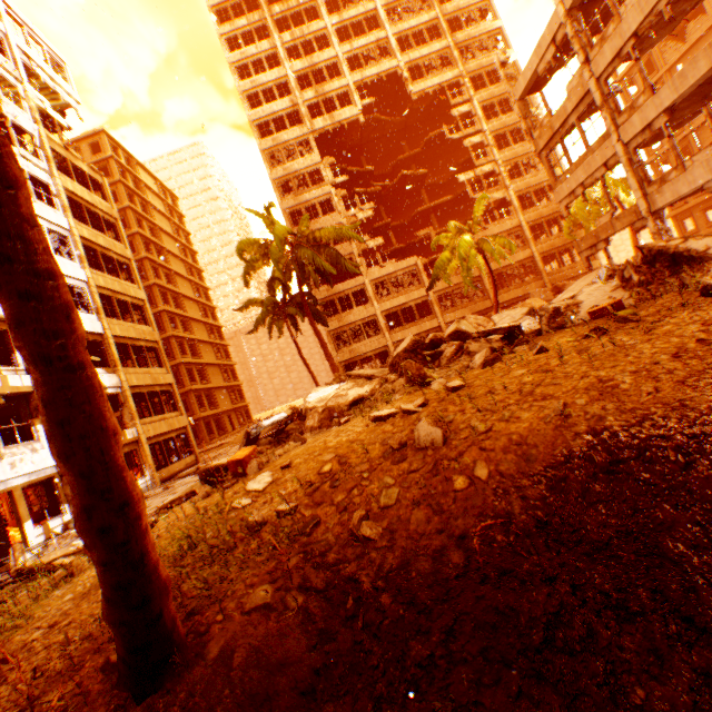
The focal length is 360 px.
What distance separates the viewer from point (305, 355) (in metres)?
77.4

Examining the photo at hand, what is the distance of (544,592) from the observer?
293cm

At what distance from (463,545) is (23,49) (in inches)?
1329

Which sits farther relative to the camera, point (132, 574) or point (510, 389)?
point (510, 389)

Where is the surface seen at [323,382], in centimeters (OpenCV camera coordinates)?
(-710, 566, 7706)

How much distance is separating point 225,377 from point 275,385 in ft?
98.1

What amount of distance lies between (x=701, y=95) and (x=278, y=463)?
62.6 ft

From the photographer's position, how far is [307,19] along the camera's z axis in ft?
116

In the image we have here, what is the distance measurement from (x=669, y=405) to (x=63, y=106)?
1444 inches

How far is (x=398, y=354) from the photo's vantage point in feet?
35.3

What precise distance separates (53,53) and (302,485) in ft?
117

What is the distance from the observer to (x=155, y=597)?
2.88 meters

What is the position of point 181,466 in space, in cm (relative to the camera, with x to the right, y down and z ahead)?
(-1065, 677, 2178)

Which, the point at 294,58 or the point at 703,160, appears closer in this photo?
the point at 703,160

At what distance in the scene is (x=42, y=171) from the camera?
62.7ft

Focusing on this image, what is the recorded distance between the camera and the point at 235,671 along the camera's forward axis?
117 inches

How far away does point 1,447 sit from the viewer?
12.2 metres

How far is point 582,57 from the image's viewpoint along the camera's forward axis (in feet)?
49.0

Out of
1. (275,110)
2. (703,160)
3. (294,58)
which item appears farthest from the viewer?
(294,58)

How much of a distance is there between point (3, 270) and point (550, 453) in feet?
16.0

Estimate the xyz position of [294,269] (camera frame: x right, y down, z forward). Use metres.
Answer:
(-3.85, -5.37, 22.19)

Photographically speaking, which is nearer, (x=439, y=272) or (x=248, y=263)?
(x=248, y=263)

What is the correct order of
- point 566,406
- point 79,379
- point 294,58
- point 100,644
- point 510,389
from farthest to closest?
point 294,58
point 510,389
point 566,406
point 100,644
point 79,379
